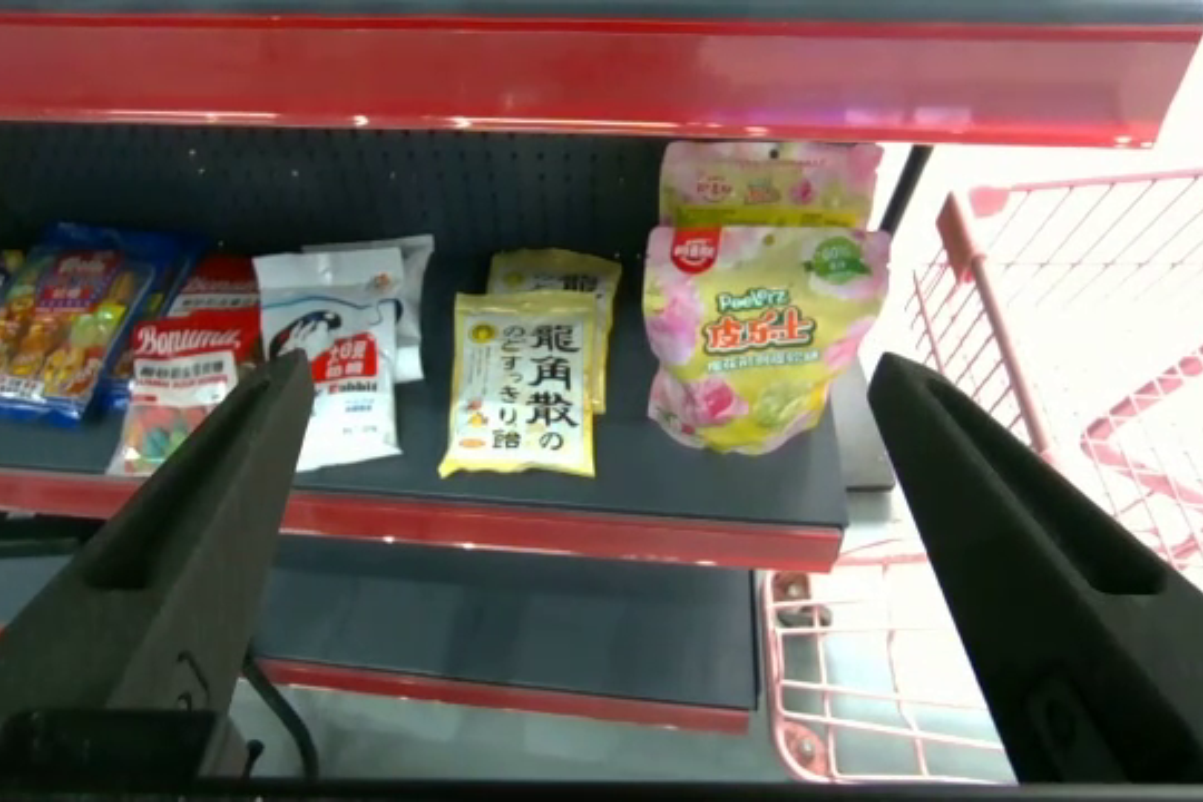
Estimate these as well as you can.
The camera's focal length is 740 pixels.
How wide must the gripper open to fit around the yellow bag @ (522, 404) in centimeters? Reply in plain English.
Probably around 12.2 centimeters.
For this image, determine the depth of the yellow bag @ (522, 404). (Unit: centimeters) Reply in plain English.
About 64.3 centimeters.
